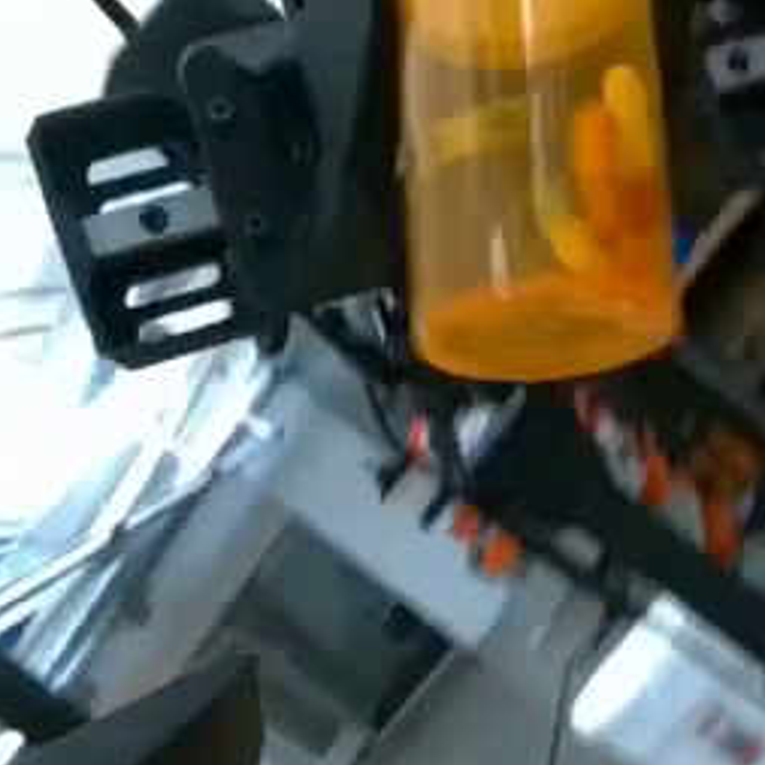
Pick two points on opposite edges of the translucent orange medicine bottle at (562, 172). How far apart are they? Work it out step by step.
Actual span ≈ 3.8 cm
Edge pixels: (407, 180), (663, 167)
Apparent span = √((663 − 407)² + (180 − 167)²) = 256 px
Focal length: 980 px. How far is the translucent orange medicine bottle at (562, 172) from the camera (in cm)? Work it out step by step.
Distance from the camera = focal length × actual span ÷ apparent span = 980 × 3.8 ÷ 256 = 14.5 cm
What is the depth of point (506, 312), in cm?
14.0
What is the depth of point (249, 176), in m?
0.204
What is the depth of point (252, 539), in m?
5.022
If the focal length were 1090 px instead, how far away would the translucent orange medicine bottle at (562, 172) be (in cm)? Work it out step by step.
Distance from the camera = focal length × actual span ÷ apparent span = 1090 × 3.8 ÷ 256 = 16.2 cm
